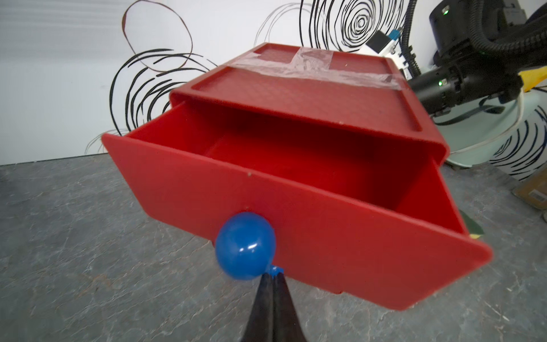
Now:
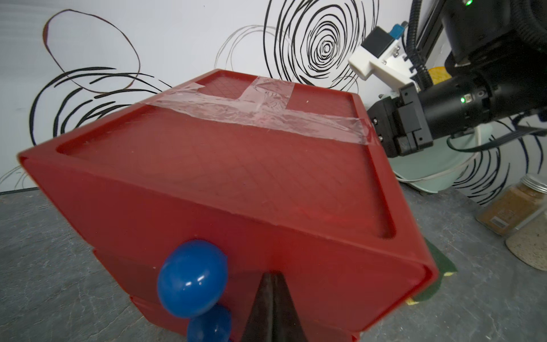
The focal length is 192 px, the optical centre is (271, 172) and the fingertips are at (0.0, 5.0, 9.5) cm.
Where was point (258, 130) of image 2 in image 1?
[312, 82]
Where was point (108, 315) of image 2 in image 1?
[181, 241]
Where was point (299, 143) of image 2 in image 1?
[344, 91]
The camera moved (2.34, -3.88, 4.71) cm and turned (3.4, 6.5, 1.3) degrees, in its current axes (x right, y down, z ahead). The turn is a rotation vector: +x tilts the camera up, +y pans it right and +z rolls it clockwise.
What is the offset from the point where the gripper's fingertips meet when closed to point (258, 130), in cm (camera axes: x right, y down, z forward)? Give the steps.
Same point in image 1: (312, 82)
Lens distortion: small, but non-square pixels can throw off triangulation
Estimated depth ≈ 13.7 cm
Right of the camera ≈ -1.0 cm
Down from the camera ≈ -2.8 cm
Offset = (right, down, depth) − fingertips = (-1.0, -2.8, 13.7) − (0.0, 5.0, 9.5) = (-1.0, -7.8, 4.2) cm
If I closed now, would that point be between the fingertips? no
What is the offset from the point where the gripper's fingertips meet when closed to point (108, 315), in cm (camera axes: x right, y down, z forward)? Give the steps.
Same point in image 1: (181, 241)
Lens distortion: small
With the camera's turn undone = (181, 241) rotated by (-3.4, -6.5, -1.3) degrees = (152, 262)
Parallax in y = 262 − 315 = -53 px
Pixels from centre = 262 − 172 = 90 px
Depth = (focal length × move down − pixels from centre × move ahead) / parallax = (192 × (-3.88) − 90 × 4.71) / (-53) = (-744.96 − 423.9) / (-53) = -1168.86 / (-53) = 22.1 cm
Right of the camera ≈ -18.9 cm
Down from the camera ≈ 15.5 cm
Offset = (right, down, depth) − fingertips = (-18.9, 15.5, 22.1) − (0.0, 5.0, 9.5) = (-18.9, 10.5, 12.6) cm
If I closed now, would that point be between the fingertips? no
